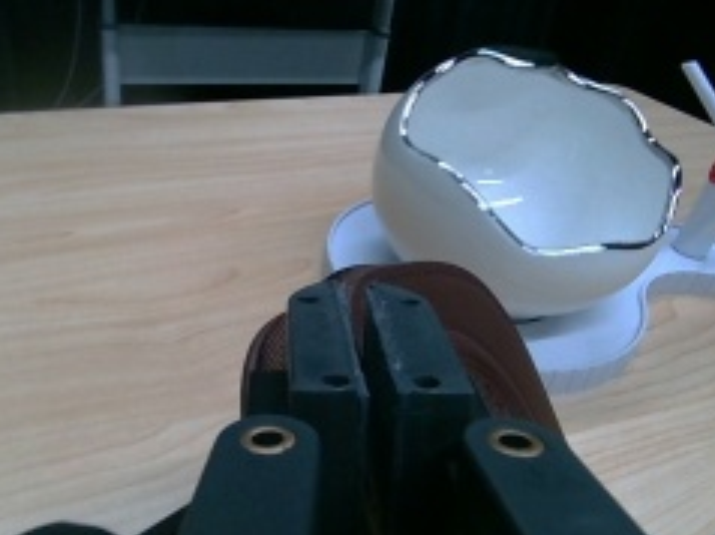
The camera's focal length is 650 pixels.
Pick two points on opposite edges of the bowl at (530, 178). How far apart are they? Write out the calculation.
Real span ~ 12.5 cm
Edges: (390, 114), (655, 250)
Apparent span = sqrt((655 - 390)**2 + (250 - 114)**2) = 298 px
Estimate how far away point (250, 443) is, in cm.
7.1
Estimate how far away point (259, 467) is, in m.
0.067
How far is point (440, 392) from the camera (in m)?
0.077
